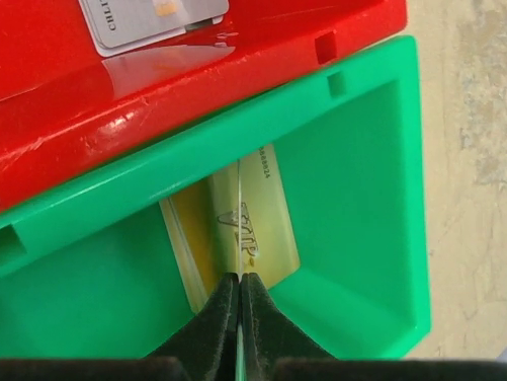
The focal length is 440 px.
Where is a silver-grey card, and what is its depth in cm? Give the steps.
Position in the image: (151, 10)
Edge pixels: (85, 15), (220, 15)
Size in pixels = 220 - 85 = 135 px
Real size ≈ 4.9 cm
Distance = focal length × real size / size in pixels = 440 × 4.9 / 135 = 16.0 cm
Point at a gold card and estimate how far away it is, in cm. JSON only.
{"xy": [262, 222], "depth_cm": 20.5}
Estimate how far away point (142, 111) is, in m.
0.090
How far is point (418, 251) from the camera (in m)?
0.163
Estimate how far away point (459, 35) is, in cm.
27.1
